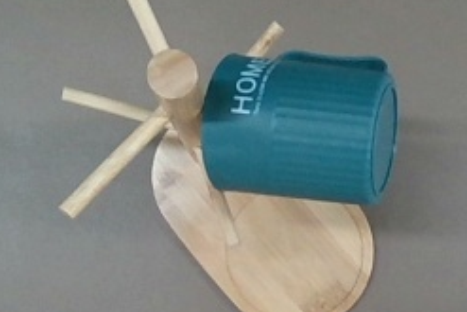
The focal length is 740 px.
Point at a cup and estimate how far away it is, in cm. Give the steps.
Position in the image: (297, 129)
Edges: (203, 118), (398, 133)
Span in pixels = √((398 − 203)² + (133 − 118)²) = 196 px
Physical span ≈ 11.2 cm
Depth = focal length × physical span / span in pixels = 740 × 11.2 / 196 = 42.3 cm
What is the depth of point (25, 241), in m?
0.62
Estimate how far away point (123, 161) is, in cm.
38.9
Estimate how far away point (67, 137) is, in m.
0.63
